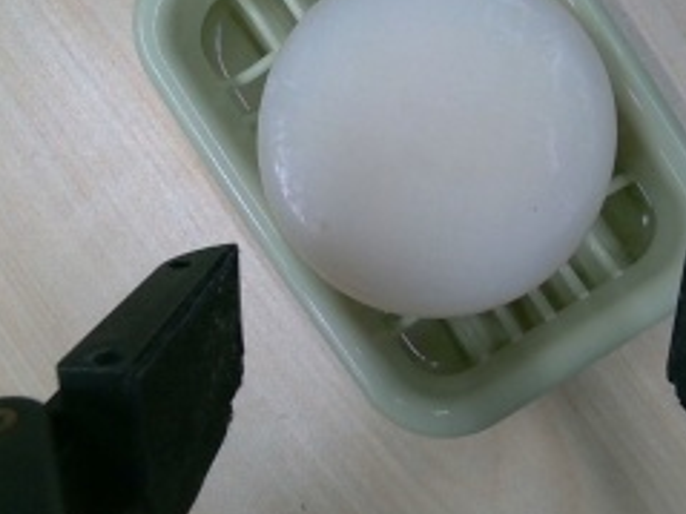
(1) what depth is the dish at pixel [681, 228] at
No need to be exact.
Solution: Looks like 12 centimetres.
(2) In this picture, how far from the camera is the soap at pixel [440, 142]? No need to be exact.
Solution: About 11 centimetres from the camera.
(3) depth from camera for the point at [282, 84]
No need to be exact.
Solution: Roughly 11 centimetres from the viewpoint.
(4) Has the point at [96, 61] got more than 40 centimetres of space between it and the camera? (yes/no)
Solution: No.
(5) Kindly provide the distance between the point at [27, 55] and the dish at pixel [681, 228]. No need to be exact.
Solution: roughly 17 centimetres
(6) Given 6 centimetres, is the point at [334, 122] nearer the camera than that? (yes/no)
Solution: No.
